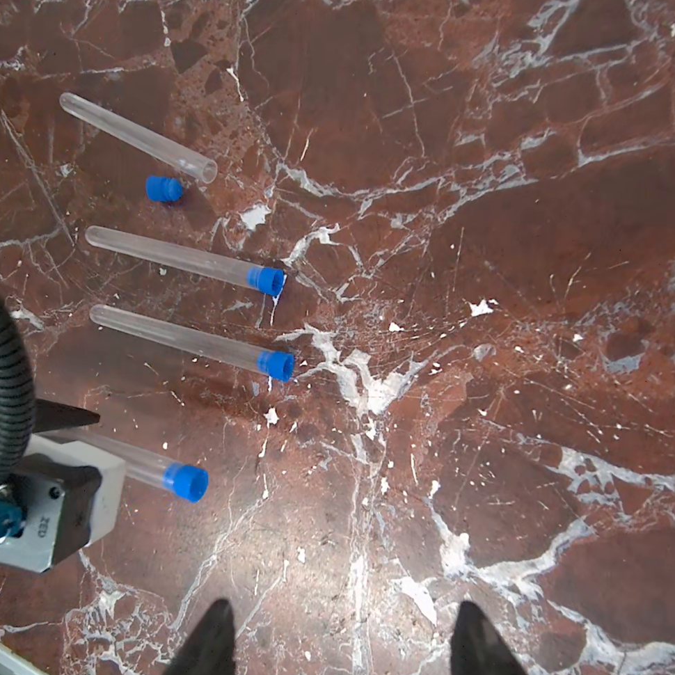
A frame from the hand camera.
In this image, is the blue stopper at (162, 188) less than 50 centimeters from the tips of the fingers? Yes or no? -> yes
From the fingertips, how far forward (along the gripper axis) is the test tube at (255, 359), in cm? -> 20 centimeters
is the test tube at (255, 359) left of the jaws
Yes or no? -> yes
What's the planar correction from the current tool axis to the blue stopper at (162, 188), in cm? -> 12 centimeters left, 4 centimeters up
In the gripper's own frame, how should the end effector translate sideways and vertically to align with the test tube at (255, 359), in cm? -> 6 centimeters left, 5 centimeters down
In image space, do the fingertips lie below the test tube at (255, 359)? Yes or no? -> yes
